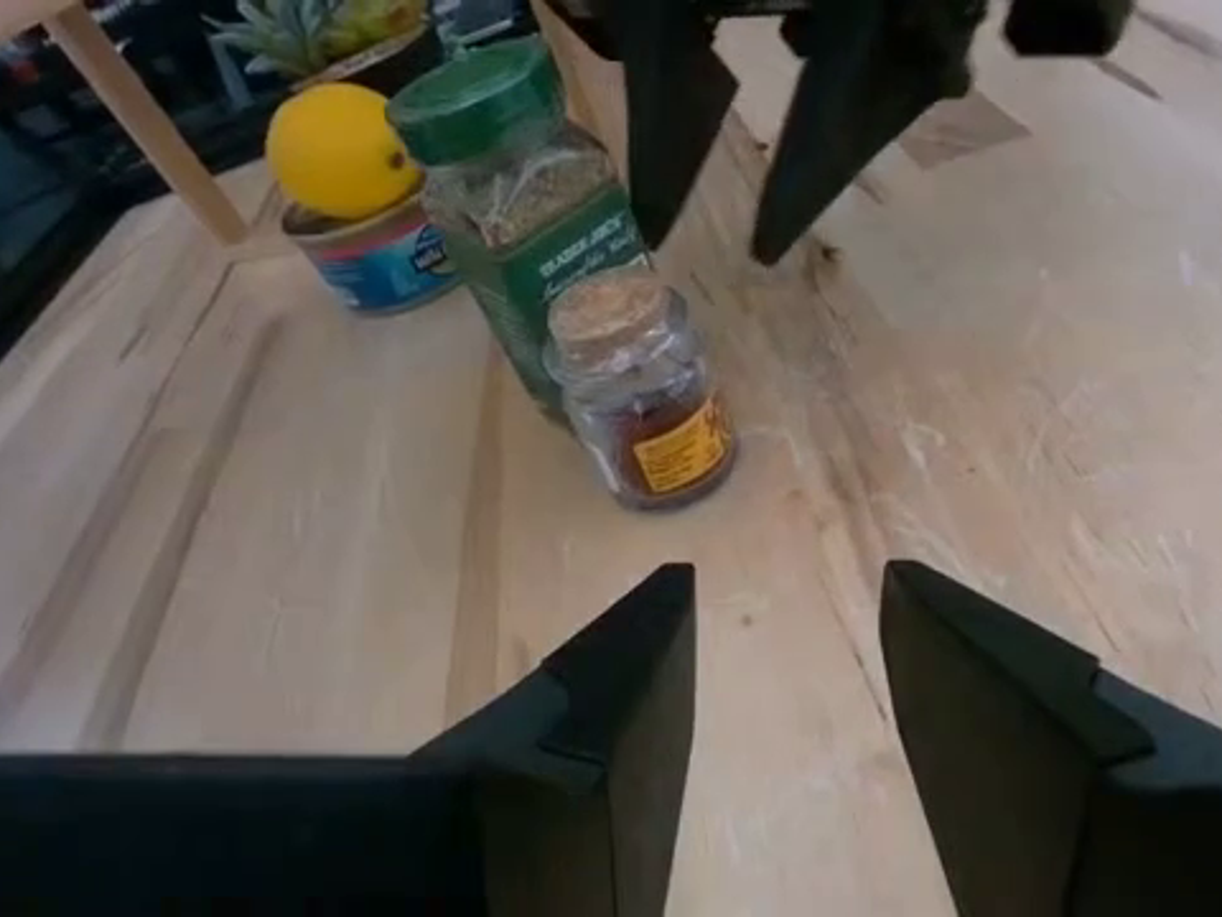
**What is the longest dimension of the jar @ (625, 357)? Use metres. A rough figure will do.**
It measures roughly 0.07 metres.

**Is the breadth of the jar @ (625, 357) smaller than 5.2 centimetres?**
yes

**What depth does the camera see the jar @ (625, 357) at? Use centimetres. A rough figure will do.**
About 20 centimetres from the camera.

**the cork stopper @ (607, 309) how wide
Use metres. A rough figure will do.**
0.03 metres wide.

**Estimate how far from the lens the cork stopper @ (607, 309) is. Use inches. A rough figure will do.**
Approximately 8 inches.

